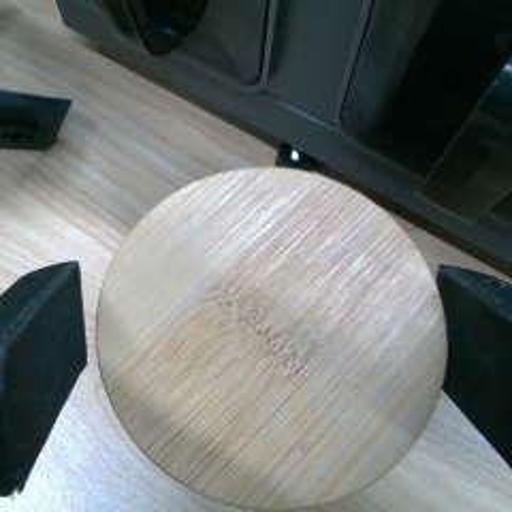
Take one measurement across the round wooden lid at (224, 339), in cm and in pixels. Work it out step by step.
Actual size ≈ 5.9 cm
Edge pixels: (97, 339), (444, 339)
Apparent size = 444 − 97 = 347 px
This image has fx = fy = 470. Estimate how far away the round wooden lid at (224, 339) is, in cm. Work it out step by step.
Depth = focal length × actual size ÷ apparent size = 470 × 5.9 ÷ 347 = 8.0 cm
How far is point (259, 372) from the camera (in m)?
0.077
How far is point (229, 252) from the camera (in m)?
0.082
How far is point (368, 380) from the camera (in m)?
0.076
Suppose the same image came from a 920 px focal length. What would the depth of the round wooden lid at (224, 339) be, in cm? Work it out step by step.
Depth = focal length × actual size ÷ apparent size = 920 × 5.9 ÷ 347 = 15.6 cm
